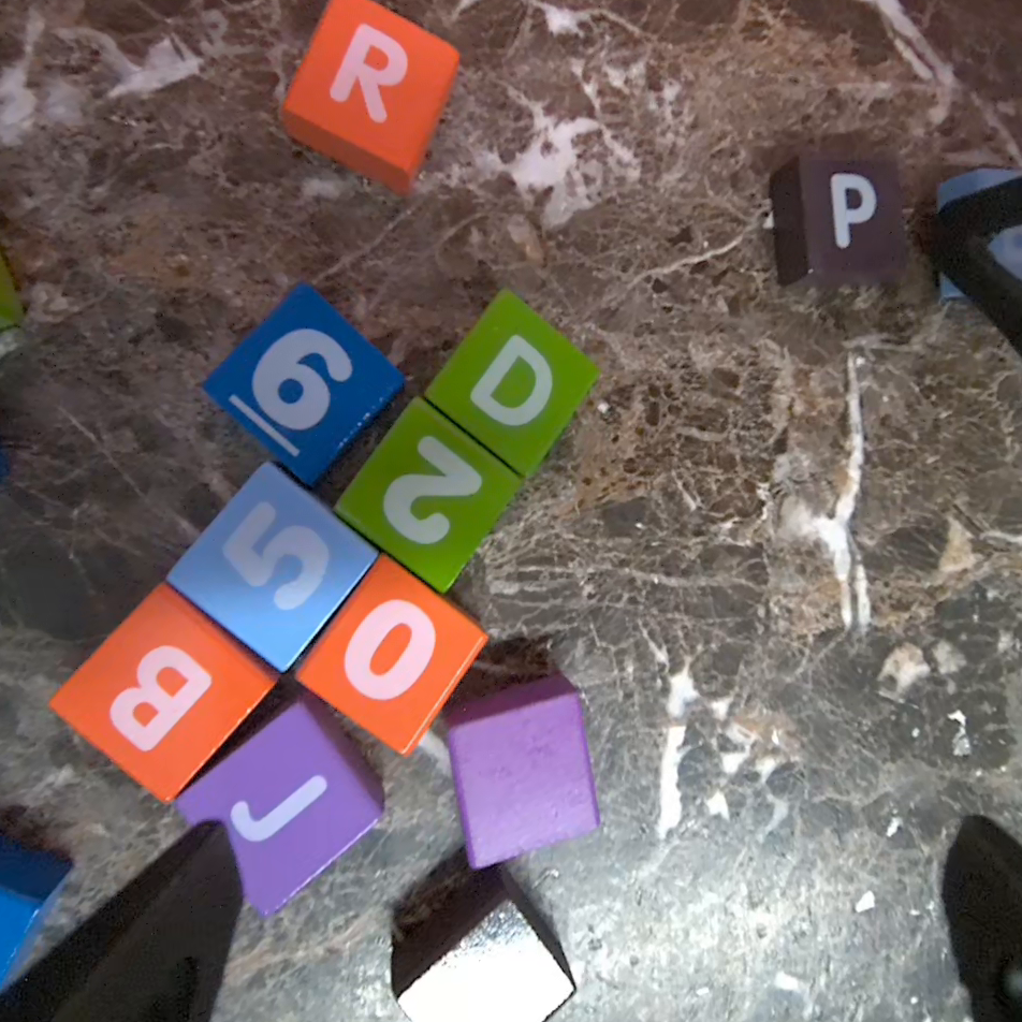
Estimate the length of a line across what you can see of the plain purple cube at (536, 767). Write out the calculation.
Physical size: about 3.1 cm
Edge pixels: (455, 784), (592, 756)
Size in pixels = sqrt((592 - 455)^2 + (784 - 756)^2) = 140 px
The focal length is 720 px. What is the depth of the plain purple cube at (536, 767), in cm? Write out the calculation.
Distance from the camera = focal length * physical size / size in pixels = 720 * 3.1 / 140 = 15.9 cm
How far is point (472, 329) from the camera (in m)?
0.177
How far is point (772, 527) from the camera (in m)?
0.196
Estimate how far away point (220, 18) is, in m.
0.166
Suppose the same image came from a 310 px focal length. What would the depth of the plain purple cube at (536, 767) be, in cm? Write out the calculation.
Distance from the camera = focal length * physical size / size in pixels = 310 * 3.1 / 140 = 6.9 cm
